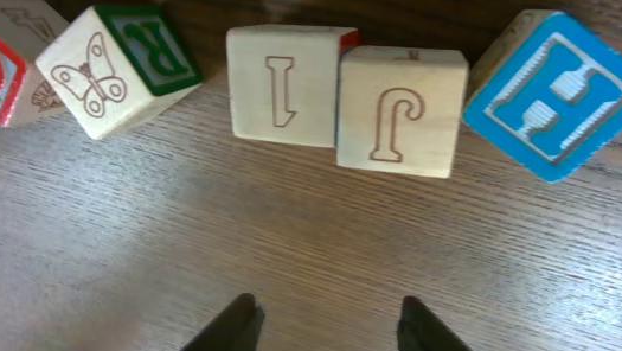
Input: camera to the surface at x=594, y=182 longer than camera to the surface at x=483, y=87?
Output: Yes.
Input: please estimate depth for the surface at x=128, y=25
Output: 11.7 centimeters.
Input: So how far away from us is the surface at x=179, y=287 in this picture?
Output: 18.7 centimeters.
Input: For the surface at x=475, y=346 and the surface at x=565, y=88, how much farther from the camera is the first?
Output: 7.3 centimeters.
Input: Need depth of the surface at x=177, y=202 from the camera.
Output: 16.7 centimeters.
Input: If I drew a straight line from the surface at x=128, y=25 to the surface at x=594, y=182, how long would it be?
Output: 15.2 centimeters.
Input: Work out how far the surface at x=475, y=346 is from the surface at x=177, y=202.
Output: 13.8 centimeters.
